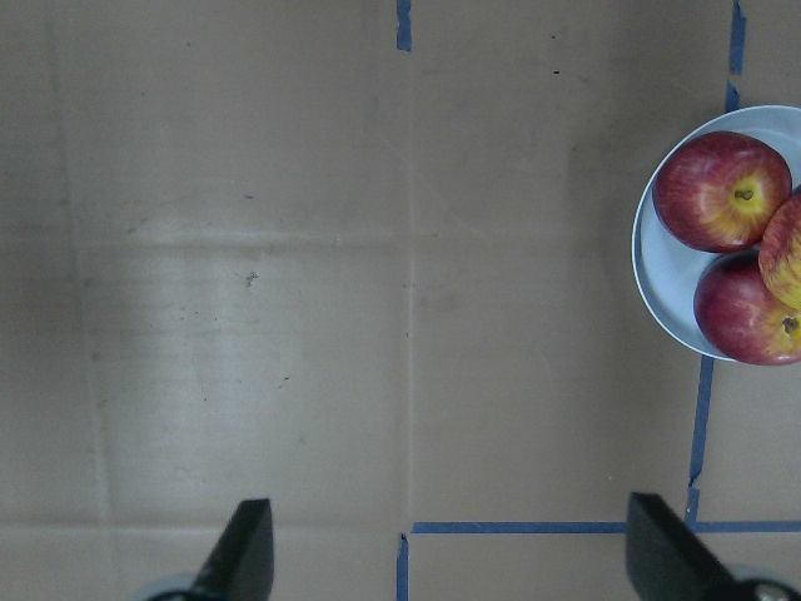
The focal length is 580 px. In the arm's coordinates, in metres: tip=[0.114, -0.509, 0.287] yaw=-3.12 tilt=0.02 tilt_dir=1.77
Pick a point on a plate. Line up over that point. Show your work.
Plate: at (668, 268)
Going straight down, the gripper lands at: (420, 332)
Error right in the picture ≈ 0.182 m
Error up in the picture ≈ 0.045 m
Picture right, in the arm's axes = (cos(yaw), sin(yaw)) = (cos(-3.12), sin(-3.12)) = (-1.000, -0.022)
Picture up, in the arm's axes = (-sin(yaw), cos(yaw)) = (0.022, -1.000)
Move = error right * picture right + error up * picture up = 0.182 * (-1.000, -0.022) + 0.045 * (0.022, -1.000) = (-0.181, -0.049) m
New position = tip + move = (0.114, -0.509) + (-0.181, -0.049) = (-0.067, -0.558) m
Length of the move = sqrt((-0.181)^2 + (-0.049)^2) = 0.188 m
Lined up before the move (within 0.02 m)? 0.188 >= 0.02, so no
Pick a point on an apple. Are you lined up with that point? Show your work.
Apple: at (724, 182)
Going straight down, the gripper lands at: (420, 332)
Error right in the picture ≈ 0.185 m
Error up in the picture ≈ 0.102 m
Picture right, in the arm's axes = (cos(yaw), sin(yaw)) = (cos(-3.12), sin(-3.12)) = (-1.000, -0.022)
Picture up, in the arm's axes = (-sin(yaw), cos(yaw)) = (0.022, -1.000)
Move = error right * picture right + error up * picture up = 0.185 * (-1.000, -0.022) + 0.102 * (0.022, -1.000) = (-0.183, -0.106) m
New position = tip + move = (0.114, -0.509) + (-0.183, -0.106) = (-0.069, -0.615) m
Length of the move = sqrt((-0.183)^2 + (-0.106)^2) = 0.211 m
Lined up (within 0.02 m)? 0.211 >= 0.02, so no
